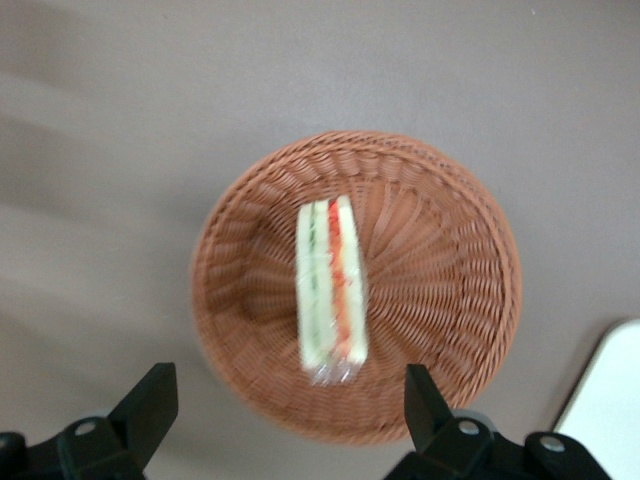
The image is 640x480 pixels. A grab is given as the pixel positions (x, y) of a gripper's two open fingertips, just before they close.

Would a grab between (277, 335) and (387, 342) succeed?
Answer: Yes

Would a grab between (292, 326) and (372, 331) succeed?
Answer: Yes

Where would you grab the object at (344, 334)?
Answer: [[281, 323], [385, 314]]

